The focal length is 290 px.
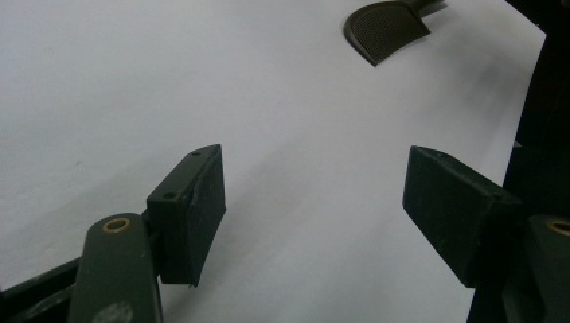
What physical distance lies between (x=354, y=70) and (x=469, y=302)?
0.172 m

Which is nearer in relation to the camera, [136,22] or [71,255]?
[71,255]

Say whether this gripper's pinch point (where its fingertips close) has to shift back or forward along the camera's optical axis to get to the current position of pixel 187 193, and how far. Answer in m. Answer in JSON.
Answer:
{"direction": "back", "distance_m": 0.041}

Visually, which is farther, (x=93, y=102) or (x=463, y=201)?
(x=93, y=102)

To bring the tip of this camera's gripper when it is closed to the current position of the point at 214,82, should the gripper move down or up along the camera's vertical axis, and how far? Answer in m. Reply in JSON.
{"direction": "up", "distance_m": 0.048}

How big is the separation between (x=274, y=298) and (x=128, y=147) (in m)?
0.095

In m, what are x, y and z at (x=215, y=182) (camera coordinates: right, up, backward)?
(-0.022, -0.007, -0.094)

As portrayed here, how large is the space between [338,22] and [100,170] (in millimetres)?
219

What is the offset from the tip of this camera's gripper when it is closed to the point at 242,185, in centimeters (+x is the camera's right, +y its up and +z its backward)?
(-3.1, -1.0, -3.5)

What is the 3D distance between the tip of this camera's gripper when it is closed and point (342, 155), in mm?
74

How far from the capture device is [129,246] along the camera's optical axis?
0.060m

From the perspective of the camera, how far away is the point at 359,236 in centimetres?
15.8

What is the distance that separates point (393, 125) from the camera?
21.3 centimetres

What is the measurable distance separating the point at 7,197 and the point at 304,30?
206 millimetres

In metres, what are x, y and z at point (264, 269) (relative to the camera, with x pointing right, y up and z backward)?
(-0.009, -0.048, -0.131)

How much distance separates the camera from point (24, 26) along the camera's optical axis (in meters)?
0.145

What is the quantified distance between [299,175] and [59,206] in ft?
0.354

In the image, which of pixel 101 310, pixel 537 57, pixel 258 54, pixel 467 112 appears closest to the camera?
pixel 101 310

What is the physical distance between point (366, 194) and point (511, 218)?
0.107 m

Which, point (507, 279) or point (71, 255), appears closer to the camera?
point (507, 279)

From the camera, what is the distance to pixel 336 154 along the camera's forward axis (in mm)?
180

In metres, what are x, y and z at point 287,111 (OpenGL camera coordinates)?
(0.001, 0.032, -0.182)

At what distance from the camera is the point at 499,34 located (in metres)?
0.375

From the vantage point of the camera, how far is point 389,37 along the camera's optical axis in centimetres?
26.5

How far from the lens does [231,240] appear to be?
0.132 metres

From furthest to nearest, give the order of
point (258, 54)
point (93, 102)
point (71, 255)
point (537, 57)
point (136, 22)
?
1. point (537, 57)
2. point (258, 54)
3. point (136, 22)
4. point (93, 102)
5. point (71, 255)

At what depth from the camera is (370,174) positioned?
18.2cm
